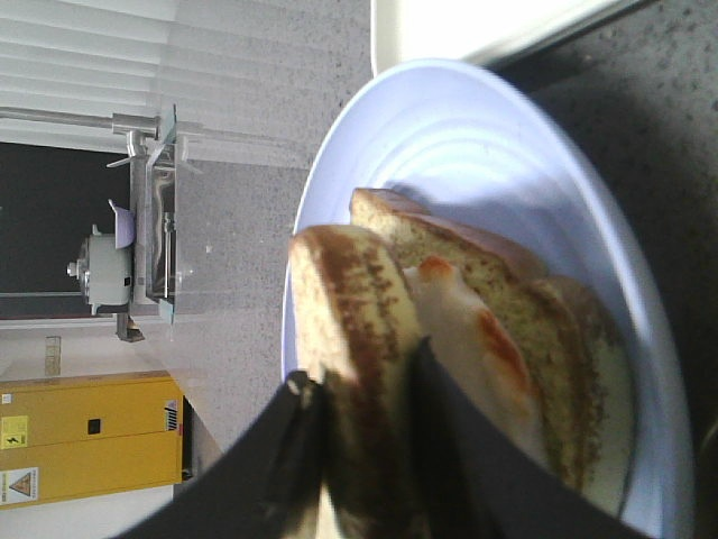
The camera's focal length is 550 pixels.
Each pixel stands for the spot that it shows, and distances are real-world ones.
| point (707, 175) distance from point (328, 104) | 23.3 cm. |
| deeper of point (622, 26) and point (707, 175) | Point (622, 26). |
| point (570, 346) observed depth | 12.8 cm. |
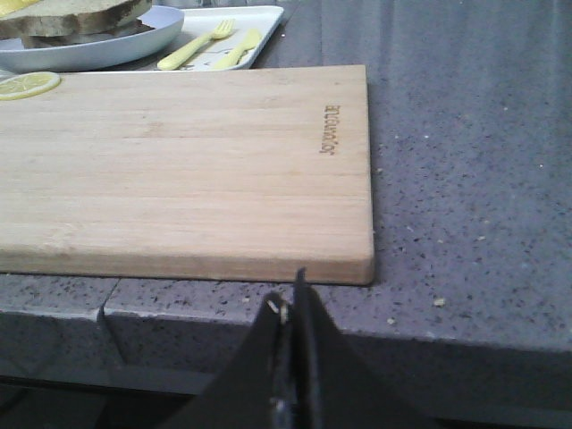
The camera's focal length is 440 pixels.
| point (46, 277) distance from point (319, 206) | 13.4 cm. |
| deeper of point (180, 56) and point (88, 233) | Point (180, 56). |
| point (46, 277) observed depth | 21.1 cm. |
